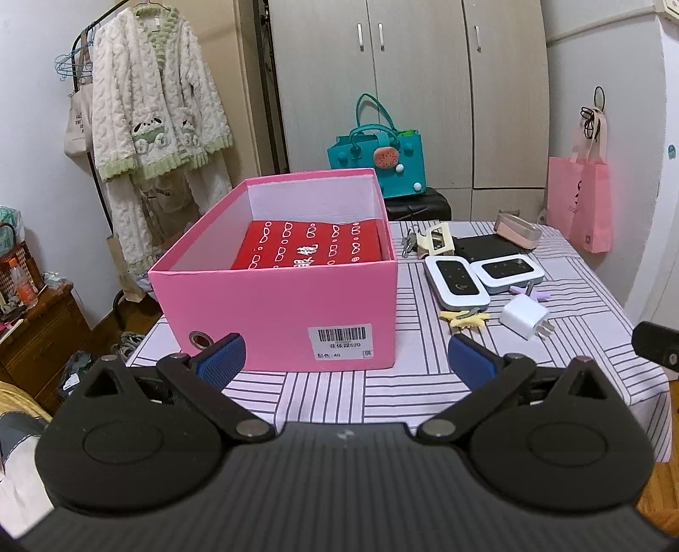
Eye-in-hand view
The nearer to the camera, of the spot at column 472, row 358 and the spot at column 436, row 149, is the spot at column 472, row 358.
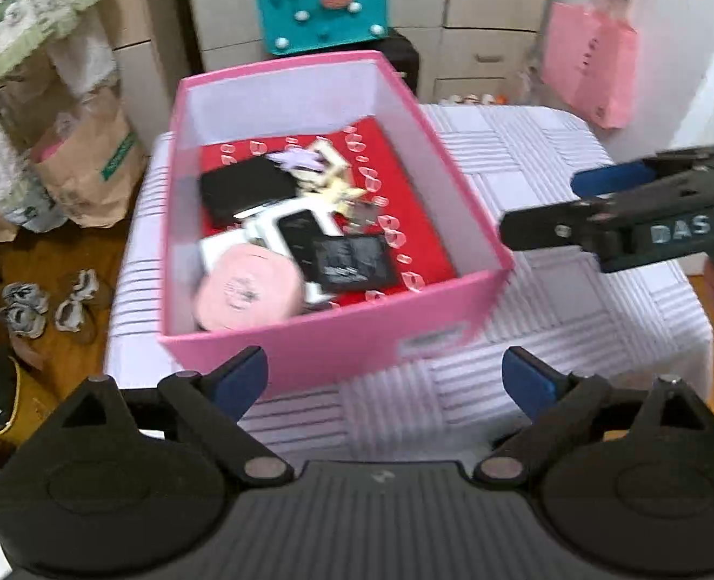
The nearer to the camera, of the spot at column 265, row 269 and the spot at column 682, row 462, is the spot at column 682, row 462.
